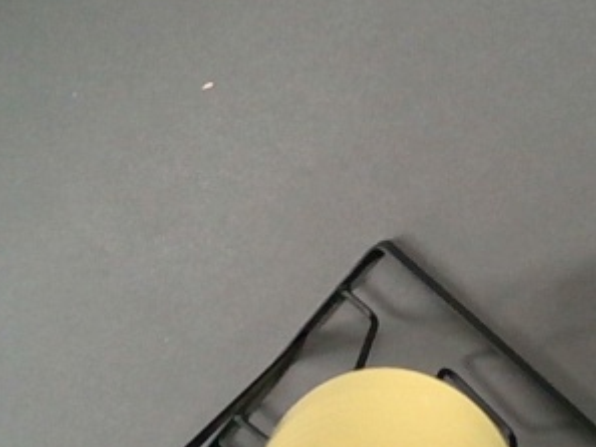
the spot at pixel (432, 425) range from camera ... 15 cm.
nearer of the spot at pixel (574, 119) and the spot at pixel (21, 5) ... The spot at pixel (574, 119).
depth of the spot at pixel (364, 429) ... 15 cm.
